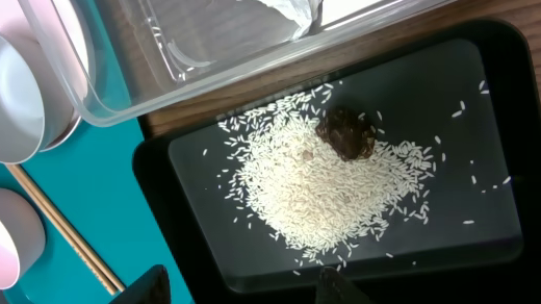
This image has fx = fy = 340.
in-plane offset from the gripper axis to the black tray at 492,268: right by 18.6 cm, then down by 10.5 cm
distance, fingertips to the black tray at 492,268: 24.7 cm
